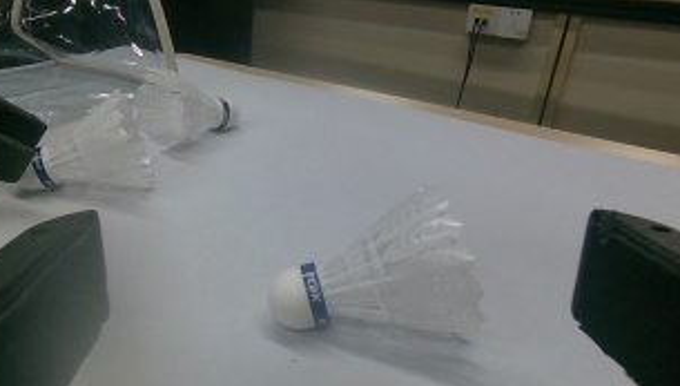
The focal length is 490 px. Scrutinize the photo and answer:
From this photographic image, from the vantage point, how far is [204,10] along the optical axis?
1.094 meters

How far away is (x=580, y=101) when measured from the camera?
1.178m

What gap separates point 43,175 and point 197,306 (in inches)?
5.64

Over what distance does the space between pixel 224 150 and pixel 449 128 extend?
204 millimetres

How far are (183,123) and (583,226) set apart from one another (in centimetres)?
27.2

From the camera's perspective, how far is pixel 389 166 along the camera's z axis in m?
0.358

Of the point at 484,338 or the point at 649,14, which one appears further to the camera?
the point at 649,14

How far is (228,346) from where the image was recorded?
7.48 inches

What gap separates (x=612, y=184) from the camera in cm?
36.1

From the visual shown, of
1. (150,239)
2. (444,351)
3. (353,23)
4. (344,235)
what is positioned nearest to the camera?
(444,351)

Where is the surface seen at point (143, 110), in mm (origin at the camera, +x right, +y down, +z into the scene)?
(-148, -62, 351)

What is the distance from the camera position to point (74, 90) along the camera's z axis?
39.4 centimetres

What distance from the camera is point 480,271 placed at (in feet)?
0.829

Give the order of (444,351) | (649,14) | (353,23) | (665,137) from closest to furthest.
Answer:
(444,351) < (649,14) < (665,137) < (353,23)

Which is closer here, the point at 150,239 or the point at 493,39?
the point at 150,239

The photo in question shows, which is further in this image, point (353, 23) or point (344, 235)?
point (353, 23)

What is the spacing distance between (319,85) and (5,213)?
1.370ft

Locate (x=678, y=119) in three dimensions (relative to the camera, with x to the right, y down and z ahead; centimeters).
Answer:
(72.7, -15.9, 111.2)

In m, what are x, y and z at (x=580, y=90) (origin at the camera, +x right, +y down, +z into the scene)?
(0.552, -0.237, 1.171)

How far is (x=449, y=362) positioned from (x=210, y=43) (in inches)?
42.62

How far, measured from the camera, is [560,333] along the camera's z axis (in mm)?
217

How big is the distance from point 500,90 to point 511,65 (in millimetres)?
64

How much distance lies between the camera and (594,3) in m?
1.094
